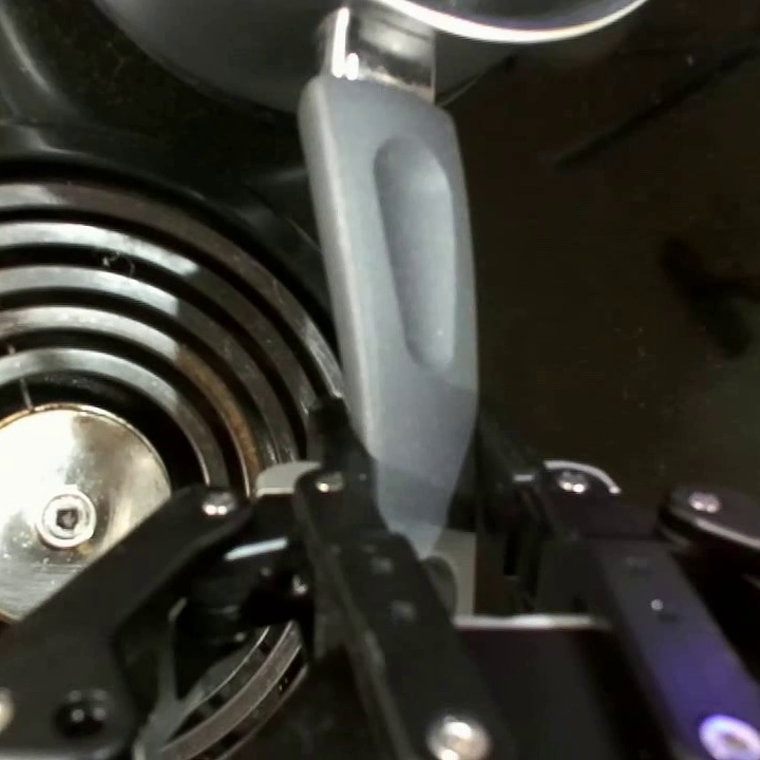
Sanity check: how long is the handle located at 377,135 really (millimetres)? Roughly is fine. Number only.
Answer: 94
From where this photo was taken, how far away is the handle located at 377,135 (millimetres)? Roughly is fine. Number only.
Answer: 163
